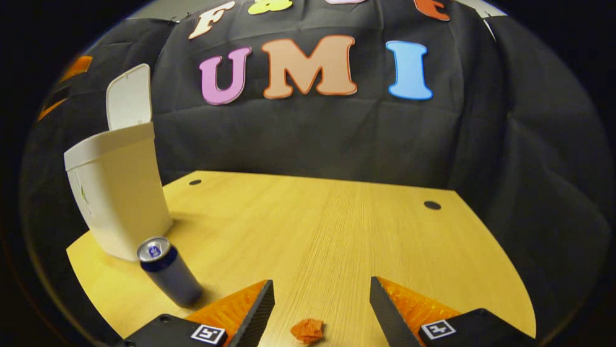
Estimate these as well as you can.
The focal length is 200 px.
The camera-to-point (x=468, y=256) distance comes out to 28.2 centimetres.
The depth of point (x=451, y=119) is 59.9 centimetres.
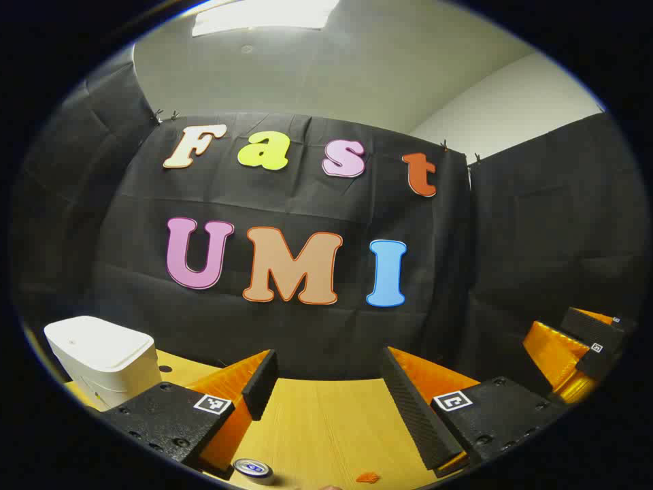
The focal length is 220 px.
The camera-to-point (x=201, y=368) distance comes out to 55.4 centimetres.
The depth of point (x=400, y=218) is 81.6 centimetres.
